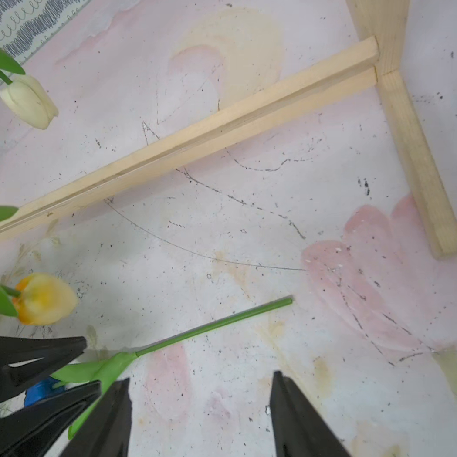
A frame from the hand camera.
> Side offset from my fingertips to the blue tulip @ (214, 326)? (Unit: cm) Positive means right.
1.3
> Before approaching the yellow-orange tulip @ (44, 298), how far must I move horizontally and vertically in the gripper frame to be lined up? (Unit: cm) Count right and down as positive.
-10.7, 4.3
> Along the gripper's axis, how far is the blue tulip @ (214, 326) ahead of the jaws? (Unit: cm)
13.7
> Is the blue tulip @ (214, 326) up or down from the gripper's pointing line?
down
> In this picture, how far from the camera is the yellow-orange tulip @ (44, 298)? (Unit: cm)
20.2
